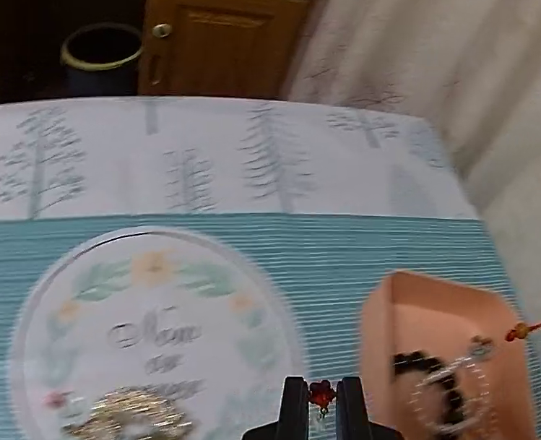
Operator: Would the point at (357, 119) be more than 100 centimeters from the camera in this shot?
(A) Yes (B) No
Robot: B
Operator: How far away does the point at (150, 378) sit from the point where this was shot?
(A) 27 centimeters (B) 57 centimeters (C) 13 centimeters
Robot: A
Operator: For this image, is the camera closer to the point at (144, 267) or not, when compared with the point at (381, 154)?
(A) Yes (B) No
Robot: A
